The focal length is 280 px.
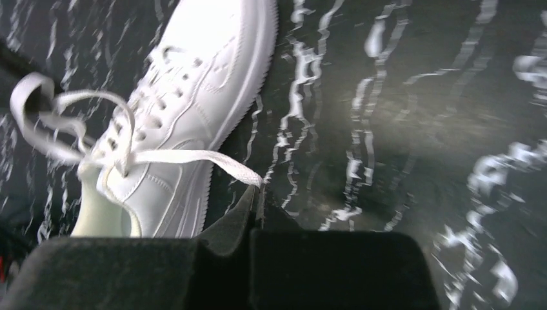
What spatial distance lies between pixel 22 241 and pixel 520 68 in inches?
24.66

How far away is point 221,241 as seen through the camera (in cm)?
7.4

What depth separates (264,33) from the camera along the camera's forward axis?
0.221 meters

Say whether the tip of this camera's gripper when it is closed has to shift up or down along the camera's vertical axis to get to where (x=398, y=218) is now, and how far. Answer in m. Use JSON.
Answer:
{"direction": "down", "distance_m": 0.029}

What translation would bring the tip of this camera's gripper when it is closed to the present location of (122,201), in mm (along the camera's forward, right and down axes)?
(38, -95, 12)

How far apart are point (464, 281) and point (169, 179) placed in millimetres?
228

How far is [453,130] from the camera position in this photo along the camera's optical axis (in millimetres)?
199

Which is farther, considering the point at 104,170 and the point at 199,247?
the point at 104,170

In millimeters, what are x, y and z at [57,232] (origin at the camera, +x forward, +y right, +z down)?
(388, -304, 104)

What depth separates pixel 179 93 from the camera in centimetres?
19.9

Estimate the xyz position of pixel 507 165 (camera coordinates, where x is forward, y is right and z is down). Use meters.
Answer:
(0.187, 0.158, 0.005)

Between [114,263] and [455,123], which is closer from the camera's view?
[114,263]

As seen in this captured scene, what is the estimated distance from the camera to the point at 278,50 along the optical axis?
0.246m

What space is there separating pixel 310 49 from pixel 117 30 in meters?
0.236

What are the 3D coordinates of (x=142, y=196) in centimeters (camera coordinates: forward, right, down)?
(19.3, -9.1, 2.6)

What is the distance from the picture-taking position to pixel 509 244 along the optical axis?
0.189m

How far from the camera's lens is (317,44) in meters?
0.233

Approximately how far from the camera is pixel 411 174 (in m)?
0.211

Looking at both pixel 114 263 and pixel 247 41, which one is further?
pixel 247 41

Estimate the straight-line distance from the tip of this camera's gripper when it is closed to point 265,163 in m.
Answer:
0.109

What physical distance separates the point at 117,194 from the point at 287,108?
0.148m

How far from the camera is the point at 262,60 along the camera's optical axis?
23.4 centimetres

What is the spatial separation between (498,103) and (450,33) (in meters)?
0.059

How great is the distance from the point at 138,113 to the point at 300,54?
13.8 centimetres

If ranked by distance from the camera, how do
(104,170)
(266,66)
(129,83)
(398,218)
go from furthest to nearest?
(129,83) → (266,66) → (398,218) → (104,170)

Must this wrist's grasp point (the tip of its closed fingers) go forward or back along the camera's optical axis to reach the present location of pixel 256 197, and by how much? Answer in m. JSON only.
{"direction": "back", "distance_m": 0.029}

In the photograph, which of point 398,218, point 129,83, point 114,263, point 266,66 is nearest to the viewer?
point 114,263
